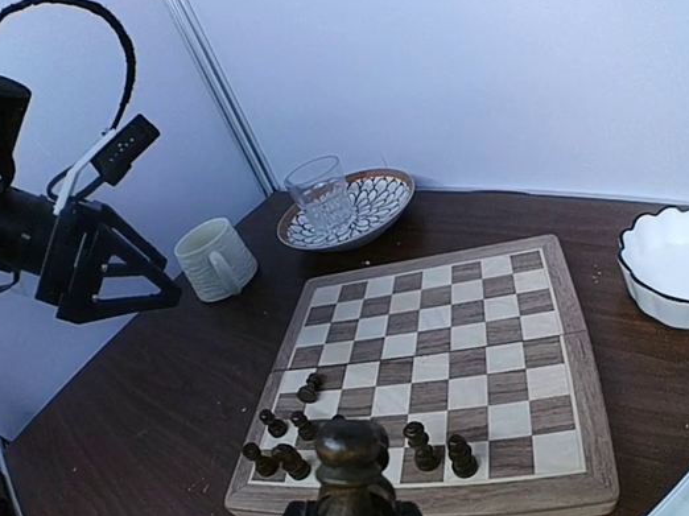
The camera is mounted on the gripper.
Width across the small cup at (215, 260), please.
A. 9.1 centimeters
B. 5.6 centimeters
A
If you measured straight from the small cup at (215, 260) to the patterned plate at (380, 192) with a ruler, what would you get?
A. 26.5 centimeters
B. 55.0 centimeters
A
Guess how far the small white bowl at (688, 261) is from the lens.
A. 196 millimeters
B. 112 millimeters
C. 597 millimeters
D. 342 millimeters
D
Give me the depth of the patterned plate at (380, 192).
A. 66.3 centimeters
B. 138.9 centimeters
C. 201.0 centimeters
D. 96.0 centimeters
A
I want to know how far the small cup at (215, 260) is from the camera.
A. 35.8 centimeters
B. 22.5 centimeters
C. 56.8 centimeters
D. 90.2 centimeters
C
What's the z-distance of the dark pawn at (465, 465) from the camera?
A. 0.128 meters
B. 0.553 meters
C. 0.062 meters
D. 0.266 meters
D
